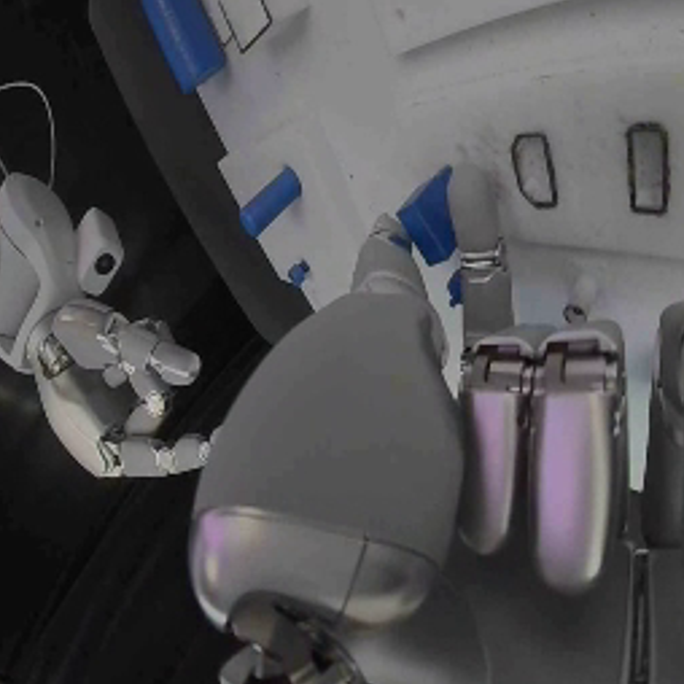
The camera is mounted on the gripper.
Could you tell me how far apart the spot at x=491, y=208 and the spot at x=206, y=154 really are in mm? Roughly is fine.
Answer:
296 mm
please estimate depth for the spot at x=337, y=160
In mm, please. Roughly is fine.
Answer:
183 mm
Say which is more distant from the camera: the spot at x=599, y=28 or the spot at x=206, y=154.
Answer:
The spot at x=206, y=154
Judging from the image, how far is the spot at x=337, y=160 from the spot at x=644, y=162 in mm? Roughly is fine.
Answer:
145 mm
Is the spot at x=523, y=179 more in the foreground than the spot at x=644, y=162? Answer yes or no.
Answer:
No
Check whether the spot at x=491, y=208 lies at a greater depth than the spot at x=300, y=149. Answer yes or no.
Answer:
No
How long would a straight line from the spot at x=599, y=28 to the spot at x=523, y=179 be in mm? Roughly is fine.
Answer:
47 mm
